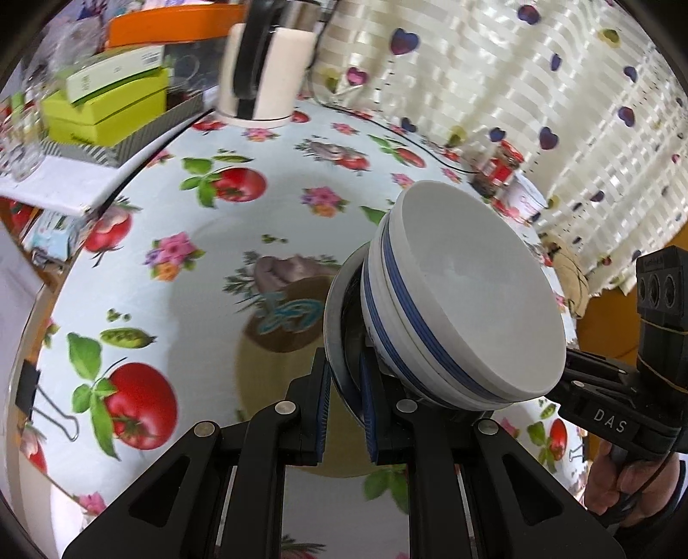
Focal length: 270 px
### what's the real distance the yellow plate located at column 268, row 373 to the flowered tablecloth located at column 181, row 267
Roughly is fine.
0.13 m.

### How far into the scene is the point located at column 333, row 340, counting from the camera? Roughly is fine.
0.11 m.

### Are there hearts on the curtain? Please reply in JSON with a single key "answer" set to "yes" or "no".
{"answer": "yes"}

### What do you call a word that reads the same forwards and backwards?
It's called a palindrome.

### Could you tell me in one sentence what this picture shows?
A black gripper is holding white bowls with blue stripes over a table with a colourful patterned covering, with a kettle, some boxes and a curtain in the background.

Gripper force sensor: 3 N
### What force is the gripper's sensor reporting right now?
3 N

